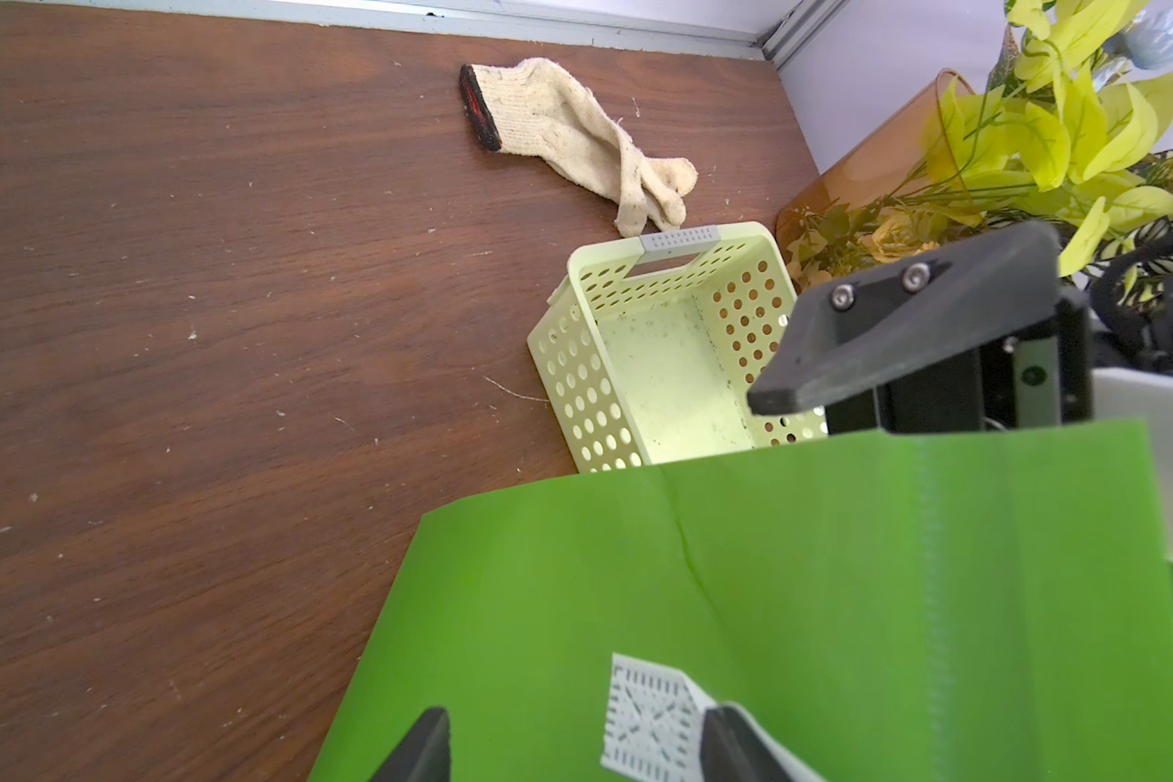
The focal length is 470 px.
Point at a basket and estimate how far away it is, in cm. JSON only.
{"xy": [651, 348], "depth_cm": 39.6}
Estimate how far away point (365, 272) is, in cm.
29.1
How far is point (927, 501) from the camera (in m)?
0.081
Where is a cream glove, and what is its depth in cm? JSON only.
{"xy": [531, 111], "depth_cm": 36.9}
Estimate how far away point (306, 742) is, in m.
0.229
